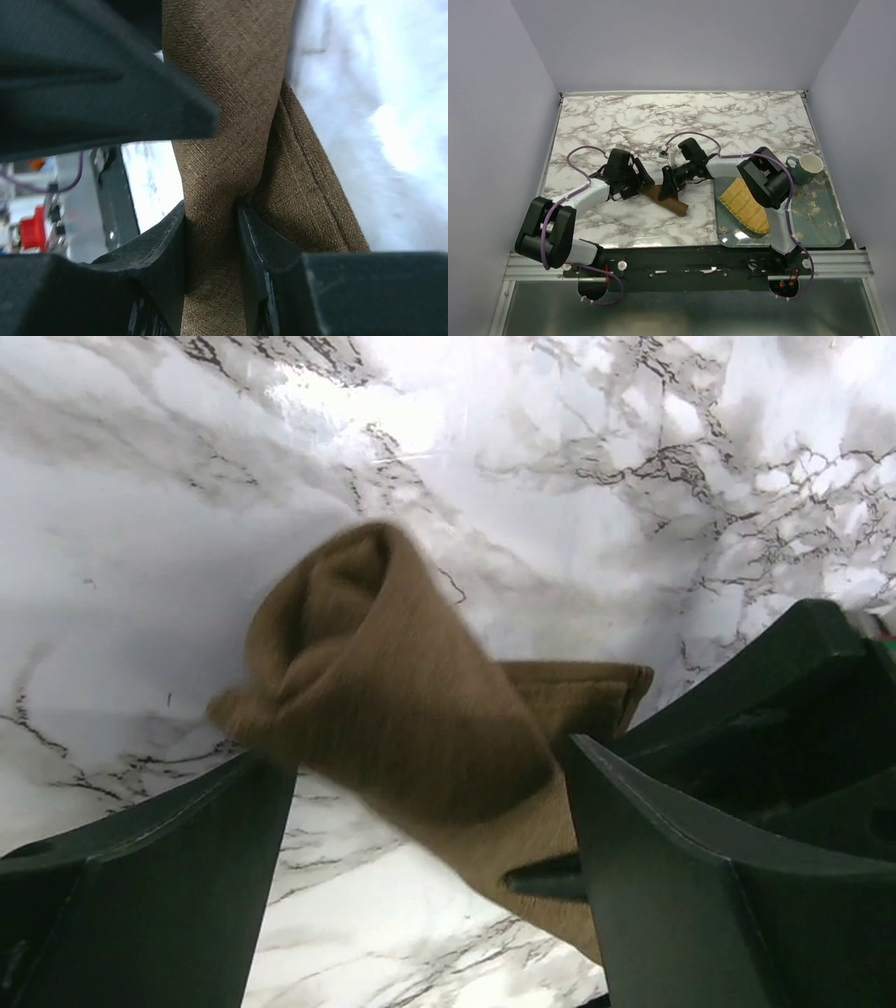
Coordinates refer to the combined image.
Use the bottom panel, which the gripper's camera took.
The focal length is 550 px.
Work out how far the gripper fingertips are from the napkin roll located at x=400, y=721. Around 0.018 m, I'd say.
